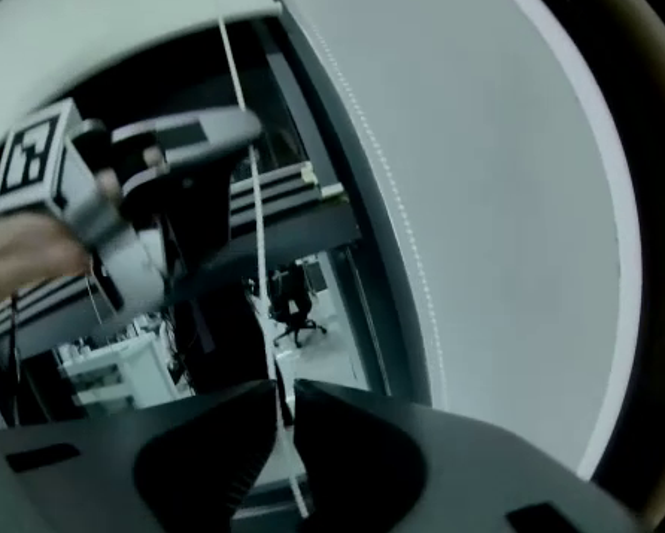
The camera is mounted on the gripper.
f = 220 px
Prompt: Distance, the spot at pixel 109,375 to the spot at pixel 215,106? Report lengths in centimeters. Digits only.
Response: 203.1

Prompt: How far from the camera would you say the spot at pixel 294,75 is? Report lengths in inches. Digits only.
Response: 12.3

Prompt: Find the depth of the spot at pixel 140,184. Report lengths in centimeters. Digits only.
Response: 9.5

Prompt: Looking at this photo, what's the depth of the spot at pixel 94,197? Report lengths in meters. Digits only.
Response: 0.076

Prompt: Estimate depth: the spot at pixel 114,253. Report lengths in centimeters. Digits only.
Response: 8.9

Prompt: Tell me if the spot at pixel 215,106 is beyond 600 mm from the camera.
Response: Nope

